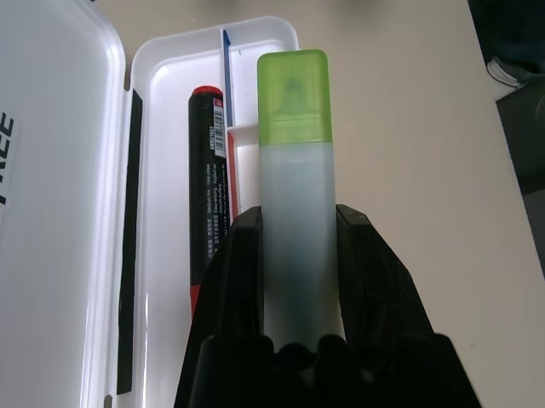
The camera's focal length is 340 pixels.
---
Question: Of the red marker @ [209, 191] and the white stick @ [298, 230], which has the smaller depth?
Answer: white stick

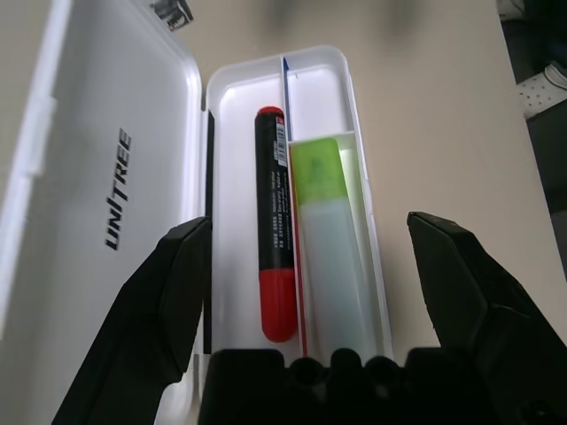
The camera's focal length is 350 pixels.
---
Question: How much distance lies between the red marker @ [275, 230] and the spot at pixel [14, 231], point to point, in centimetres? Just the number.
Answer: 10.2

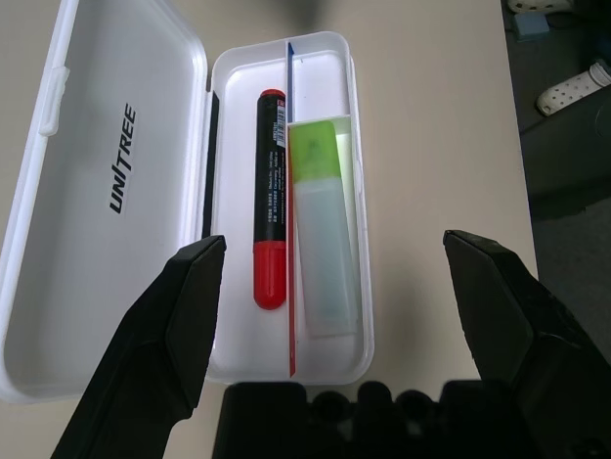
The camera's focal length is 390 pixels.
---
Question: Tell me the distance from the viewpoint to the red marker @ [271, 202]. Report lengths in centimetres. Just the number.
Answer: 19.9

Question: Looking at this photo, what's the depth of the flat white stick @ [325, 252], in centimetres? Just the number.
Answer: 19.2

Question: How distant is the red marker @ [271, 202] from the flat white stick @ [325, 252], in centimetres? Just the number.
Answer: 3.8

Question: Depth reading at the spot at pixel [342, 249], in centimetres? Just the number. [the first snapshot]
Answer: 10.0

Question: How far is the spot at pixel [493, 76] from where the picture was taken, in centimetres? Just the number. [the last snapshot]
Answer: 21.4

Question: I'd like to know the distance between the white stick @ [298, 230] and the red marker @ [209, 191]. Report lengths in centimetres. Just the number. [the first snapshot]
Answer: 5.1

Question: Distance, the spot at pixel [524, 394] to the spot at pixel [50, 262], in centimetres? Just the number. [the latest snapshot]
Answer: 14.2

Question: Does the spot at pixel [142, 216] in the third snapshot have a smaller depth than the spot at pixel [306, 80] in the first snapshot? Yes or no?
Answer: No

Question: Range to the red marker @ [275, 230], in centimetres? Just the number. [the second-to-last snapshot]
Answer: 17.0

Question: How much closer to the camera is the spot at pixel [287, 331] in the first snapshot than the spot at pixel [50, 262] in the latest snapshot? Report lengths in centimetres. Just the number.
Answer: 2.6

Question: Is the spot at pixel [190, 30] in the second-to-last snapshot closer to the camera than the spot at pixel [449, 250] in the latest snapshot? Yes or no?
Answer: No

